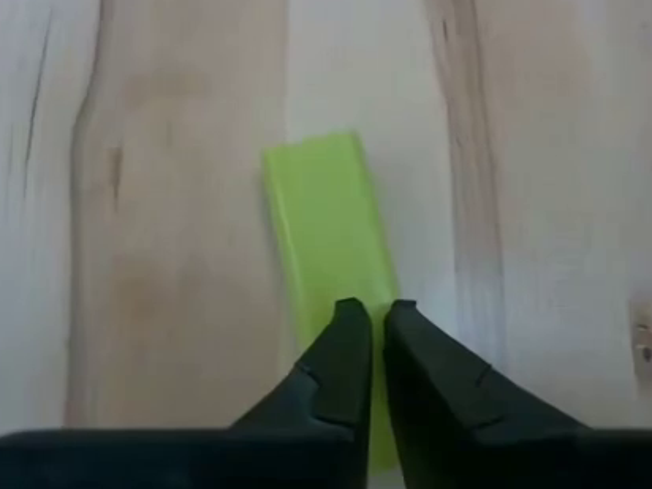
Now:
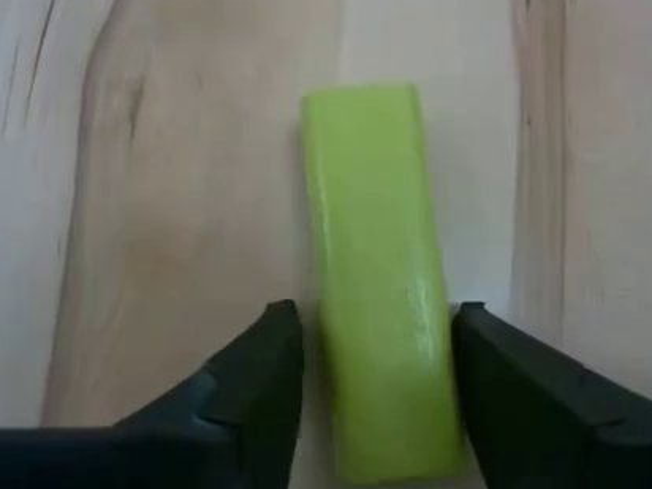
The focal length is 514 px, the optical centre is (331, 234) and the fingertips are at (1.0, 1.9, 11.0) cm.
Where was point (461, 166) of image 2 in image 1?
[403, 191]
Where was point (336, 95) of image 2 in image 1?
[289, 150]
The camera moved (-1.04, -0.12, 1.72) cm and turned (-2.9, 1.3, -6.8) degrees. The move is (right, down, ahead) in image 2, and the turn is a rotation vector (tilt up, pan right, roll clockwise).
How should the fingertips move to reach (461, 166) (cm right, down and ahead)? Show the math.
In image 1: (403, 191)
Lens distortion: small
Corrected for the turn = (403, 191) rotated by (2.9, -1.3, 6.8) degrees = (398, 173)
Disparity in x = 398 - 461 = -63 px
Pixels from centre = 398 - 331 = 67 px
Depth = (focal length · move right - pixels from centre · move ahead) / disparity = (514 · (-1.04) - 67 · 1.72) / (-63) = (-534.56 - 115.24) / (-63) = -649.8 / (-63) = 10.3 cm
Right of the camera = (x - centre x) · depth / focal length = (461 - 331) · 10.3 / 514 = 2.6 cm
Down from the camera = (y - centre y) · depth / focal length = (166 - 234) · 10.3 / 514 = -1.4 cm
From the fingertips = (right, down, depth) - fingertips = (2.6, -1.4, 10.3) - (1.0, 1.9, 11.0) = (1.6, -3.3, -0.7) cm
Between the fingers? no
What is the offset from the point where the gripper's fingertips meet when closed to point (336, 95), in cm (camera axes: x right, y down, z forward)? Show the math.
In image 1: (289, 150)
Lens distortion: small
Corrected for the turn = (289, 150) rotated by (2.9, -1.3, 6.8) degrees = (289, 118)
Disparity in x = 289 - 336 = -47 px
Pixels from centre = 289 - 331 = -42 px
Depth = (focal length · move right - pixels from centre · move ahead) / disparity = (514 · (-1.04) - (-42) · 1.72) / (-47) = (-534.56 - (-72.24)) / (-47) = -462.32 / (-47) = 9.8 cm
Right of the camera = (x - centre x) · depth / focal length = (336 - 331) · 9.8 / 514 = 0.1 cm
Down from the camera = (y - centre y) · depth / focal length = (95 - 234) · 9.8 / 514 = -2.7 cm
From the fingertips = (right, down, depth) - fingertips = (0.1, -2.7, 9.8) - (1.0, 1.9, 11.0) = (-0.9, -4.6, -1.2) cm
Between the fingers? no
